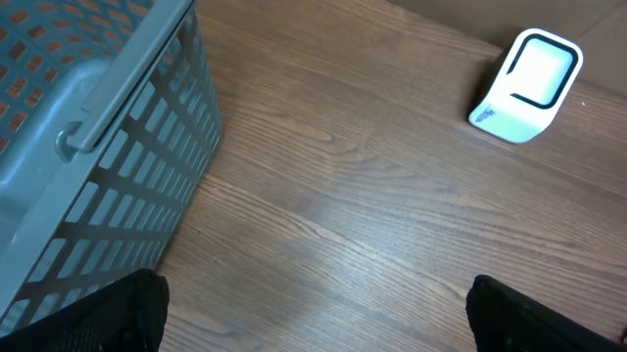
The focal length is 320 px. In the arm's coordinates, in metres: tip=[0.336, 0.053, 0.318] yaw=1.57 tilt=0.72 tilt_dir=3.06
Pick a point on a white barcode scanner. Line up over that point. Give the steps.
White barcode scanner: pixel (516, 109)
Going straight down, the gripper lands at: (296, 268)
Gap right in the image ≈ 0.280 m
Gap up in the image ≈ 0.201 m
Image right, in the arm's axes = (cos(yaw), sin(yaw)) = (cos(1.57), sin(1.57)) = (0.001, 1.000)
Image up, in the arm's axes = (-sin(yaw), cos(yaw)) = (-1.000, 0.001)
Move = gap right * image right + gap up * image up = 0.280 * (0.001, 1.000) + 0.201 * (-1.000, 0.001) = (-0.201, 0.280) m
Target = tip + move = (0.336, 0.053) + (-0.201, 0.280) = (0.135, 0.333) m
Length of the move = sqrt((-0.201)^2 + 0.280^2) = 0.345 m
Lined up before the move (within 0.02 m)? 0.345 >= 0.02, so no
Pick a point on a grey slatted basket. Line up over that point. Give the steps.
Grey slatted basket: pixel (112, 123)
Going straight down, the gripper lands at: (296, 268)
Gap right in the image ≈ -0.100 m
Gap up in the image ≈ 0.076 m
Image right, in the arm's axes = (cos(yaw), sin(yaw)) = (cos(1.57), sin(1.57)) = (0.001, 1.000)
Image up, in the arm's axes = (-sin(yaw), cos(yaw)) = (-1.000, 0.001)
Move = gap right * image right + gap up * image up = -0.100 * (0.001, 1.000) + 0.076 * (-1.000, 0.001) = (-0.076, -0.100) m
Target = tip + move = (0.336, 0.053) + (-0.076, -0.100) = (0.260, -0.047) m
Length of the move = sqrt((-0.076)^2 + (-0.100)^2) = 0.126 m
Lined up before the move (within 0.02 m)? 0.126 >= 0.02, so no
